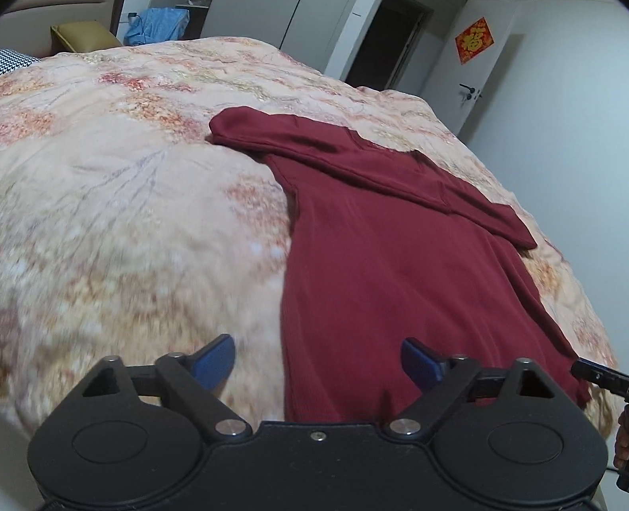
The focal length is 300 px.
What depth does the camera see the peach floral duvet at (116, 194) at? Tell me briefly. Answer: 188 mm.
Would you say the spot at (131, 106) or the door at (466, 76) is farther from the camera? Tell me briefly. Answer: My answer is the door at (466, 76).
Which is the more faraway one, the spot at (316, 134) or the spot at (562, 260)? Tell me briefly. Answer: The spot at (562, 260) is farther.
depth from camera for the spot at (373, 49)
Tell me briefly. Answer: Approximately 3512 mm.
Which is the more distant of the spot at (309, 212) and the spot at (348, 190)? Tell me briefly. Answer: It's the spot at (348, 190).
